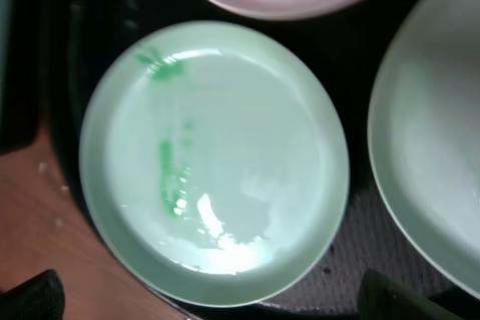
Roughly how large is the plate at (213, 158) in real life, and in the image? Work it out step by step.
Physical size: about 19.2 cm
Edge pixels: (114, 64), (314, 264)
Size in pixels = sqrt((314 - 114)^2 + (264 - 64)^2) = 283 px
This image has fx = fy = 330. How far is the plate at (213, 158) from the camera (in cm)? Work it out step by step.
Depth = focal length * physical size / size in pixels = 330 * 19.2 / 283 = 22.4 cm
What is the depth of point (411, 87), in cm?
17.4
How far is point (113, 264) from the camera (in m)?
0.28
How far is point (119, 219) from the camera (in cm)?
26.3
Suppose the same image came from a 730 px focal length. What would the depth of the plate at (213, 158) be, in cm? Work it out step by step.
Depth = focal length * physical size / size in pixels = 730 * 19.2 / 283 = 49.5 cm
